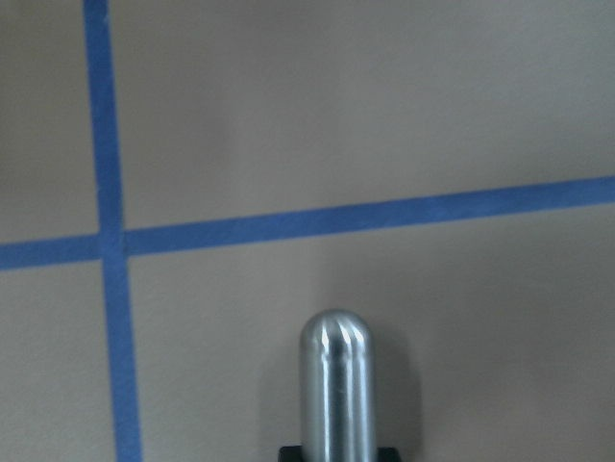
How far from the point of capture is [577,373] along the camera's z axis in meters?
0.16

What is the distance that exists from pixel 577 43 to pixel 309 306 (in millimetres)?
137

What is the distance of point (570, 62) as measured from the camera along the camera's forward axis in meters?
0.16

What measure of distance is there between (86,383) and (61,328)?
22 mm

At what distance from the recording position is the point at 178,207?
16.5cm

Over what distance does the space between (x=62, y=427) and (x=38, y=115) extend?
11.7 cm

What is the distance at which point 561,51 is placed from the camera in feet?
0.53

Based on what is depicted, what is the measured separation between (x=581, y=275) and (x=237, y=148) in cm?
13.3

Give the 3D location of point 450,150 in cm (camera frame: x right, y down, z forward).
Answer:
(5.2, -3.0, 16.3)

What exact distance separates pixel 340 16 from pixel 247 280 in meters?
0.10

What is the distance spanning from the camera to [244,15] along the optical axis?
16.7 cm

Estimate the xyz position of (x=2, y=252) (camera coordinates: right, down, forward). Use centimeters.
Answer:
(-11.5, 0.7, 16.7)

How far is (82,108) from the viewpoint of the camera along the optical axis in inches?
6.60

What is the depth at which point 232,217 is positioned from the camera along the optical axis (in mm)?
165

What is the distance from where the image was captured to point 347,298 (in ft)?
0.53

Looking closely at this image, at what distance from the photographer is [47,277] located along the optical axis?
0.545ft

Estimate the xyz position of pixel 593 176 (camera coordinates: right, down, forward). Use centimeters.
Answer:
(10.3, -2.1, 16.1)

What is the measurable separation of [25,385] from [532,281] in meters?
0.19
